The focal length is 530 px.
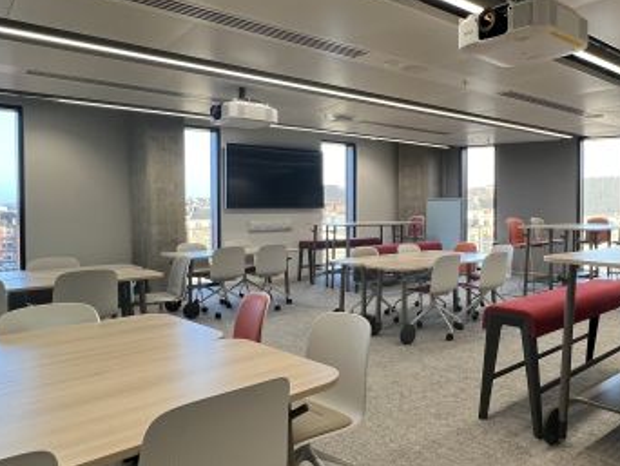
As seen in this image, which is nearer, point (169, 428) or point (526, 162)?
point (169, 428)

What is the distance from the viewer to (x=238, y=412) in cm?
144

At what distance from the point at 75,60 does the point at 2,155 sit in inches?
121

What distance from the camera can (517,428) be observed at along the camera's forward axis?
291cm

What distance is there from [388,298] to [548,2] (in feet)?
17.3

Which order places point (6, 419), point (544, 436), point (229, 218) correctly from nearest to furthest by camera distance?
point (6, 419)
point (544, 436)
point (229, 218)

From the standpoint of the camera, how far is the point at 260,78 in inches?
221

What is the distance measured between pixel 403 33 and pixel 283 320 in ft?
12.1

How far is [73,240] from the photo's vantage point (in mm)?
8173

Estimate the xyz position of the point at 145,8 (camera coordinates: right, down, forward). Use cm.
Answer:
(-101, -148, 373)

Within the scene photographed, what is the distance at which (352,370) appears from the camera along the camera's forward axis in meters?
2.16

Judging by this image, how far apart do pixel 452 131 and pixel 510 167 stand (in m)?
2.53

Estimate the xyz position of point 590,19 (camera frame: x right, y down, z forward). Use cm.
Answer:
(195, -150, 331)

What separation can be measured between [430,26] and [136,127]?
5728 mm

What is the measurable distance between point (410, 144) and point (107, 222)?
601 centimetres

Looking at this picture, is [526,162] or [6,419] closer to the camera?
[6,419]

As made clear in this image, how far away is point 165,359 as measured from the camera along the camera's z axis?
210 cm

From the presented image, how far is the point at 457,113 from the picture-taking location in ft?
23.7

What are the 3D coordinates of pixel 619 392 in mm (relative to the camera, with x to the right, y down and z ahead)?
(1722, 889, 2663)

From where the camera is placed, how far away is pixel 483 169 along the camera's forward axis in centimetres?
1124

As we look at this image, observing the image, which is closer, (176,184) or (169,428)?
(169,428)

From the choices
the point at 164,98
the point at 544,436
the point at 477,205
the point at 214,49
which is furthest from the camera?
the point at 477,205

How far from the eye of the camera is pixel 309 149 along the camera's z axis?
10.2 metres
